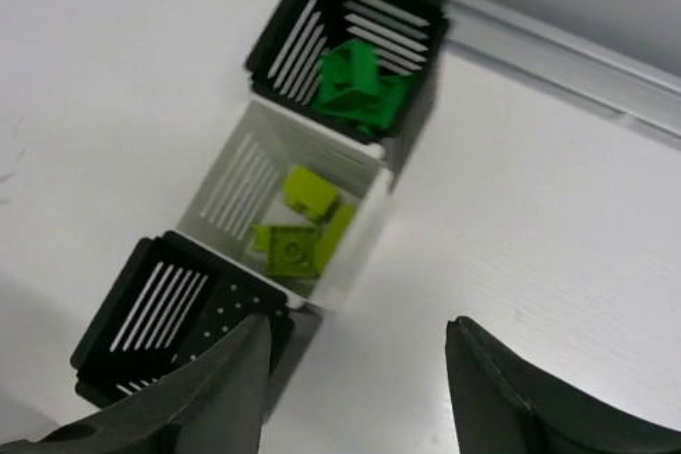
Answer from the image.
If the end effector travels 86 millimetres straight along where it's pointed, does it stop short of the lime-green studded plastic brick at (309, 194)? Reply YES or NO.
YES
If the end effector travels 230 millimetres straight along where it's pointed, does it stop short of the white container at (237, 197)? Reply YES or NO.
NO
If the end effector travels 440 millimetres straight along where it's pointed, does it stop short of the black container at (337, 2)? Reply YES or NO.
NO
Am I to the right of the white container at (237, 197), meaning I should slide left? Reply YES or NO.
YES
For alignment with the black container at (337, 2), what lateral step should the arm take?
Maybe 1.2 centimetres left.
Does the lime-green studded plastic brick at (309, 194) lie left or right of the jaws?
Left, as far as I can tell.
